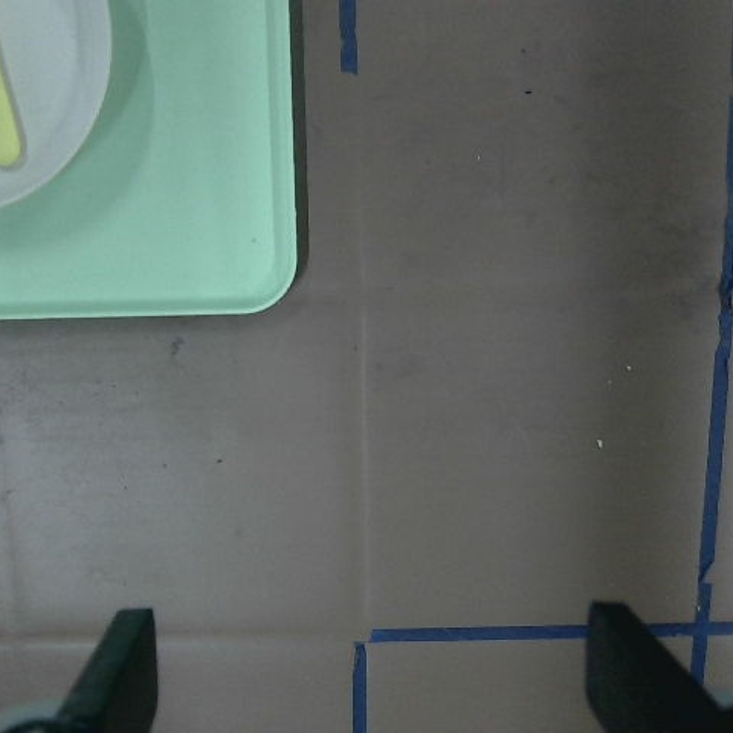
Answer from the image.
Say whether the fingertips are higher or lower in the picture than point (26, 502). lower
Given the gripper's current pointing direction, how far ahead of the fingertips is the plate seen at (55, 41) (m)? around 0.286 m
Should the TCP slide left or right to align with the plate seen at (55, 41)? left
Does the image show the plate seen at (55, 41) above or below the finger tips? above
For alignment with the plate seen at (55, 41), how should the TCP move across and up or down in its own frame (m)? 0.170 m left, 0.225 m up
